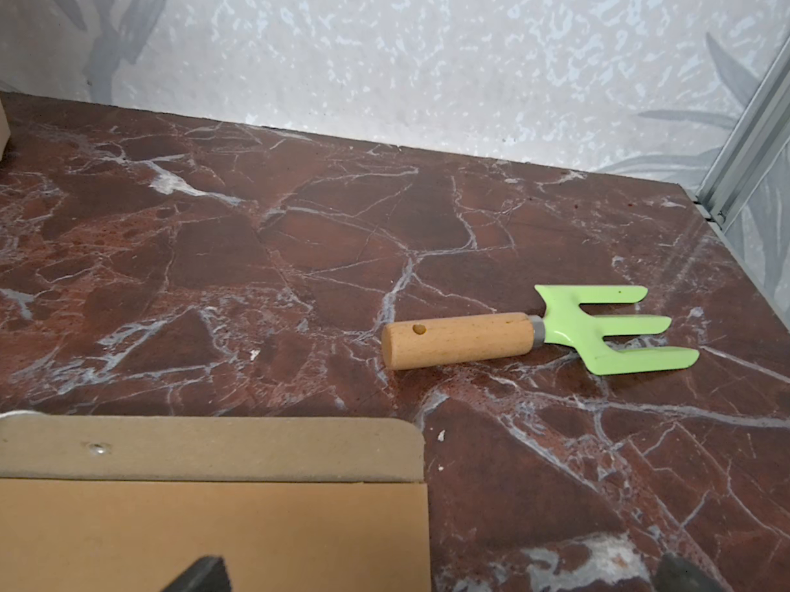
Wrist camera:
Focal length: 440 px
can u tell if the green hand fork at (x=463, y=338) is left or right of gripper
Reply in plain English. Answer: Relative to the end effector, the green hand fork falls on the right.
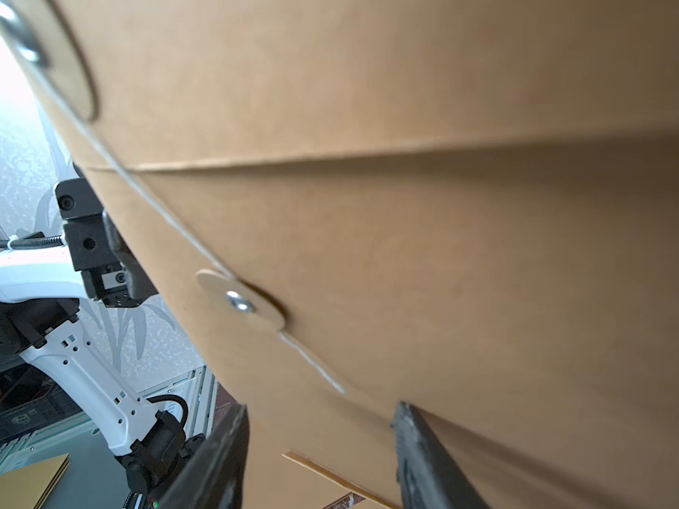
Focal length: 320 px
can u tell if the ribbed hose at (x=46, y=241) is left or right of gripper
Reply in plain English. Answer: Relative to the end effector, the ribbed hose at (x=46, y=241) falls on the left.
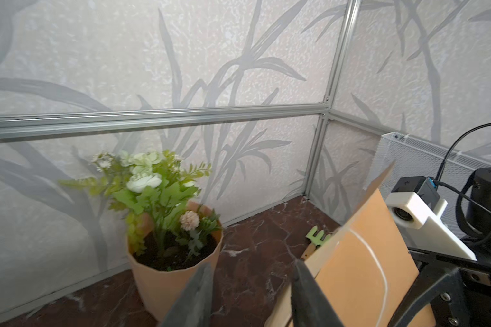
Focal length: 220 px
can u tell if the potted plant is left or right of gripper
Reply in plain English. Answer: Relative to the end effector, the potted plant falls on the left.
